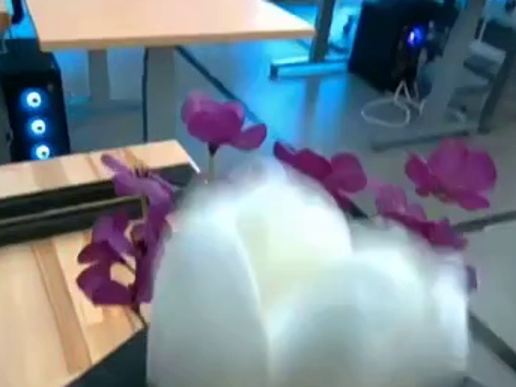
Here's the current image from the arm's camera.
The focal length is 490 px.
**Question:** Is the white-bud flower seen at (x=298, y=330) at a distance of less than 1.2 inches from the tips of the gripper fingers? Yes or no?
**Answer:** no

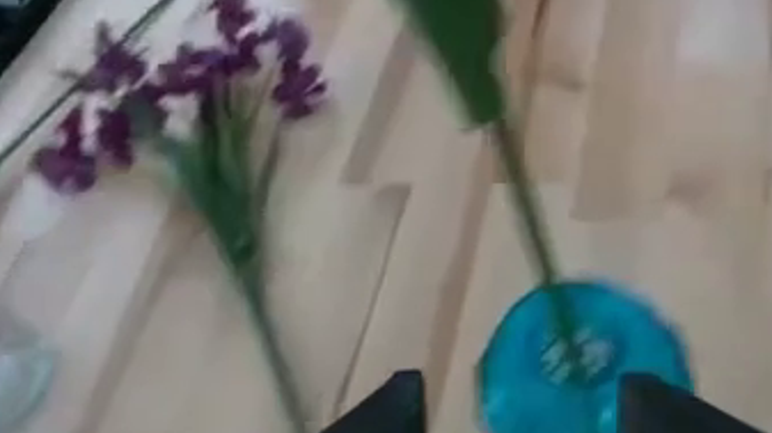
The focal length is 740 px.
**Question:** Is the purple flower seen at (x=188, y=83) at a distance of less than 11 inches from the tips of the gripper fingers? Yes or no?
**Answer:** no

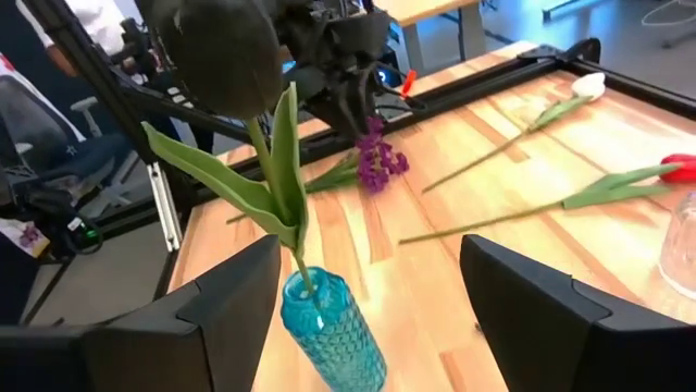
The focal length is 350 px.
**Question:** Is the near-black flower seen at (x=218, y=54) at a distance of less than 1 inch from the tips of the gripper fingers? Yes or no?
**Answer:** no

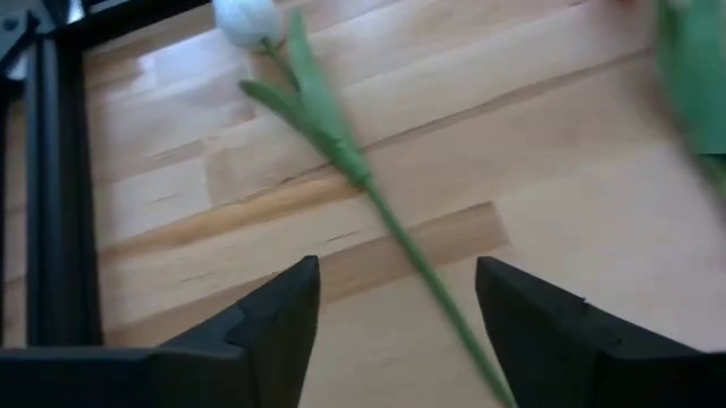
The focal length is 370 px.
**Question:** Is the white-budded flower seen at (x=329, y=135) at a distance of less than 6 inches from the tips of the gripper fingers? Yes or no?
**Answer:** yes

